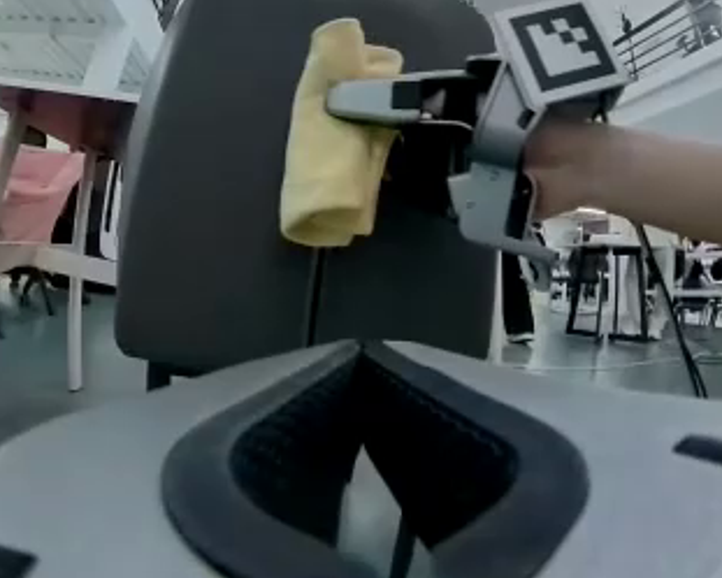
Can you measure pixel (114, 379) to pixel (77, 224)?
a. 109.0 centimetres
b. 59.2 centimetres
b. 59.2 centimetres
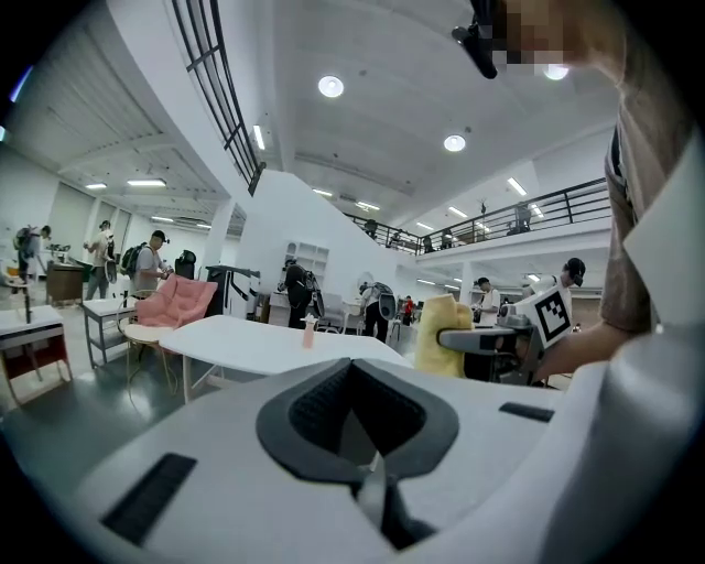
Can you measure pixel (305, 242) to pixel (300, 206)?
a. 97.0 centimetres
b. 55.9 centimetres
a. 97.0 centimetres
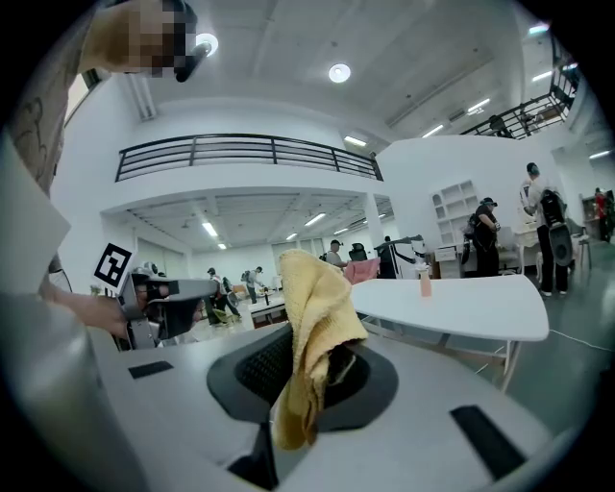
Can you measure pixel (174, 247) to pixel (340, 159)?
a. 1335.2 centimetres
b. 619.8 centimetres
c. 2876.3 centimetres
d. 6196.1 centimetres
b. 619.8 centimetres
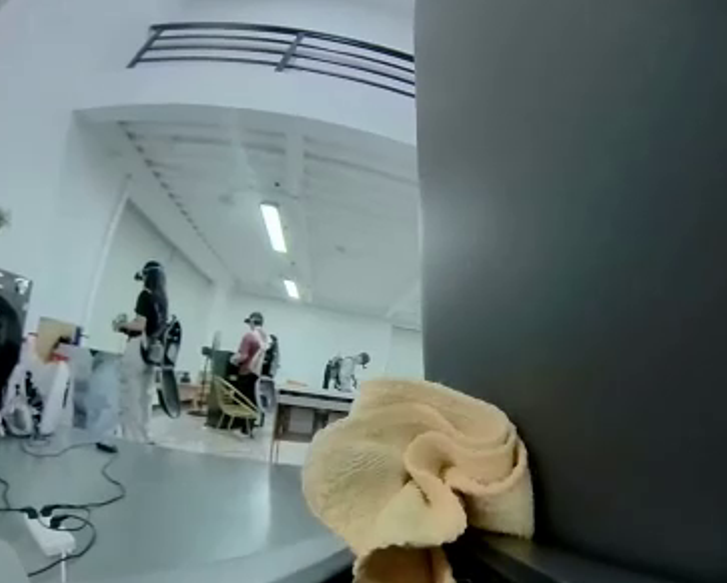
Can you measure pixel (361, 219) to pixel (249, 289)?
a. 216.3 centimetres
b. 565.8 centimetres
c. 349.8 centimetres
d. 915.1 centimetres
c. 349.8 centimetres
